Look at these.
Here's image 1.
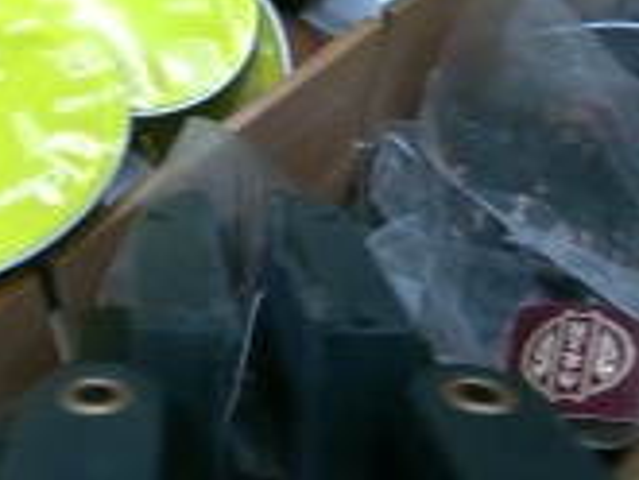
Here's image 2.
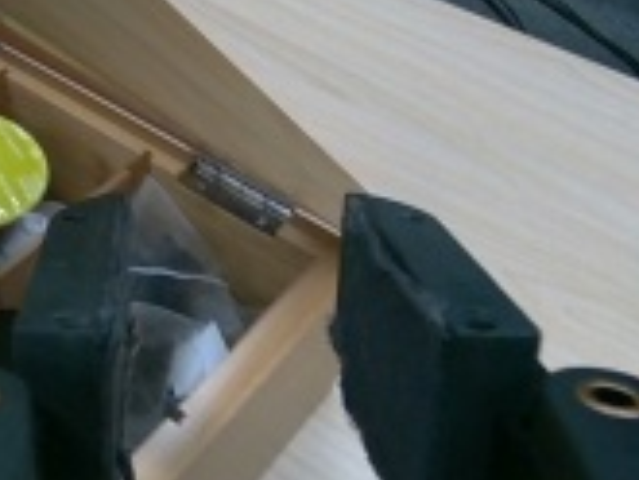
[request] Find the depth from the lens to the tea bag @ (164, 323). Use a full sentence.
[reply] The tea bag @ (164, 323) appears at a camera distance of 244 mm.
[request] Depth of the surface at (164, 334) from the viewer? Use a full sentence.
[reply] The distance from the camera to the surface at (164, 334) is 242 mm.
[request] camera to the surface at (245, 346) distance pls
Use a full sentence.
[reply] From the viewpoint of this photo, the surface at (245, 346) is 229 mm away.
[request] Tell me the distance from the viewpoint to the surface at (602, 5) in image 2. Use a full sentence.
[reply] Along the camera's viewing axis, the surface at (602, 5) in image 2 is 1771 mm out.
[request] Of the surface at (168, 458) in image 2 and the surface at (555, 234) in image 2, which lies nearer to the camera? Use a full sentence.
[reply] In the comparison between the surface at (168, 458) in image 2 and the surface at (555, 234) in image 2, the closer to the camera is the surface at (168, 458) in image 2.
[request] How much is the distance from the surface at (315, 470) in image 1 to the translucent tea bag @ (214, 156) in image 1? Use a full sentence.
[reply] The distance separating the surface at (315, 470) in image 1 and the translucent tea bag @ (214, 156) in image 1 is roughly 40 mm.
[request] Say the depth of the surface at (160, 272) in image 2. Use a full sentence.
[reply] The surface at (160, 272) in image 2 lies at roughly 248 mm from the camera.
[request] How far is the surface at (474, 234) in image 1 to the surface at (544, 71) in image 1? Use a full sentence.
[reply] The 3D distance between the surface at (474, 234) in image 1 and the surface at (544, 71) in image 1 comes to 27 mm.
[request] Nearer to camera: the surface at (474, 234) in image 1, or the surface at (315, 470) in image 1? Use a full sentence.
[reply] Comparing the surface at (474, 234) in image 1 and the surface at (315, 470) in image 1, the smaller distance from the camera belongs to the surface at (315, 470) in image 1.
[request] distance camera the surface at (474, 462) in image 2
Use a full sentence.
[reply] In camera coordinates, the surface at (474, 462) in image 2 has a depth of 79 mm.
